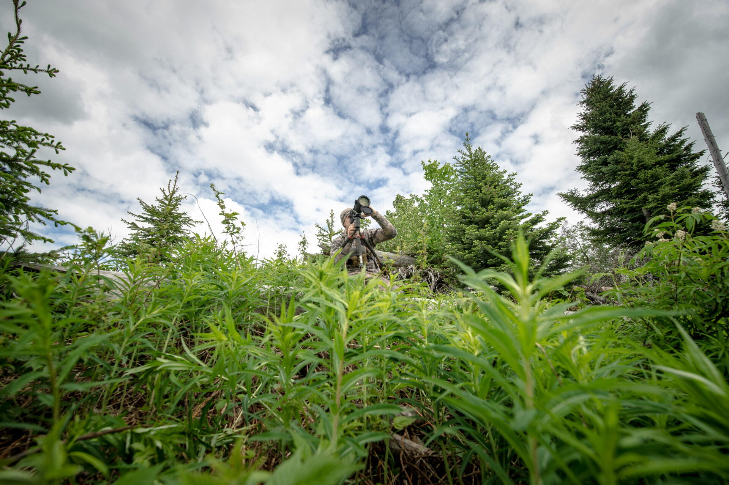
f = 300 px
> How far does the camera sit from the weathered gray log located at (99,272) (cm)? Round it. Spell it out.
Two hundred fifty-eight centimetres
